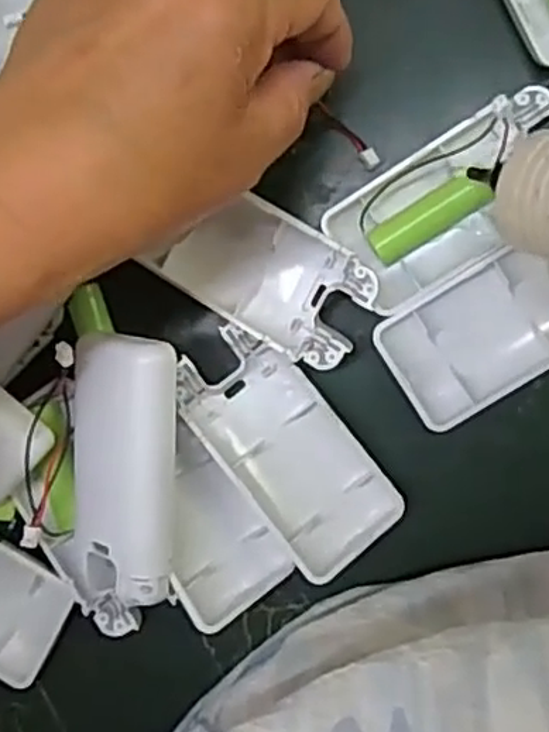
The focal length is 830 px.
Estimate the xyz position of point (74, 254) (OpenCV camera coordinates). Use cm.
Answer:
(-5.0, -2.8, 20.4)

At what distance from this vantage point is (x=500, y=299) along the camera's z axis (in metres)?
0.308

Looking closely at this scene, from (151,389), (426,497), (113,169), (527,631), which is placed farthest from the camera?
(426,497)

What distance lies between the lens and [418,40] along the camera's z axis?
305mm

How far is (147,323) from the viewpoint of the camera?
33.0cm

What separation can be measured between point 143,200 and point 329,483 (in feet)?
0.501

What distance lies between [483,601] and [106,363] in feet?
0.494

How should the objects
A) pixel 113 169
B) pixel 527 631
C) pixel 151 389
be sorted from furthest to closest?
pixel 151 389 → pixel 527 631 → pixel 113 169

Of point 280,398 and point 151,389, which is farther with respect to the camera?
point 280,398

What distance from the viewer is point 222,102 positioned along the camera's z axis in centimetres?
20.8

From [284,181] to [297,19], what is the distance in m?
0.098

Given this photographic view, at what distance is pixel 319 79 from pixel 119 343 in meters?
0.113

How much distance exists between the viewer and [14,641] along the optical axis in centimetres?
34.5

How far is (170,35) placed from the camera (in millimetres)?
197

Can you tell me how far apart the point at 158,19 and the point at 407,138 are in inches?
5.35

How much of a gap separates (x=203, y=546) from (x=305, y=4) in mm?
200

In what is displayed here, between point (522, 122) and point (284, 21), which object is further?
point (522, 122)

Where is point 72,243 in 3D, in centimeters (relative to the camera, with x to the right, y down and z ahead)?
(-5.0, -3.0, 20.1)

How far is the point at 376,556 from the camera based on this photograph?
0.312 meters

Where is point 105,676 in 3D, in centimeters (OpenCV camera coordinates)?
(-6.9, 12.6, 35.4)

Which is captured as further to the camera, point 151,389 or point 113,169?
point 151,389

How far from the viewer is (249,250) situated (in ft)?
1.033

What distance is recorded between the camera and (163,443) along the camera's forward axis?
288 millimetres
